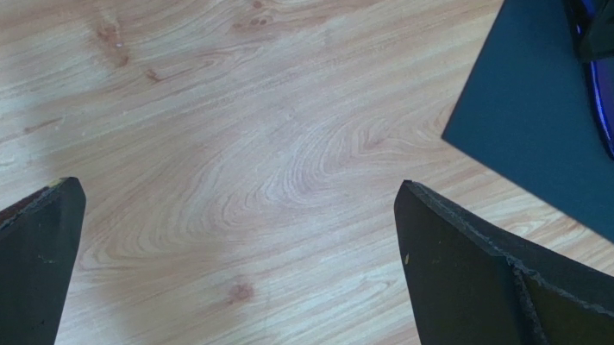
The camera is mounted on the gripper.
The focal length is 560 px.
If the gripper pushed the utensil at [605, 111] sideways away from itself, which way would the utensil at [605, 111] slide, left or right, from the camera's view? right
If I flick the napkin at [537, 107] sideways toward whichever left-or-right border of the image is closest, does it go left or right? right
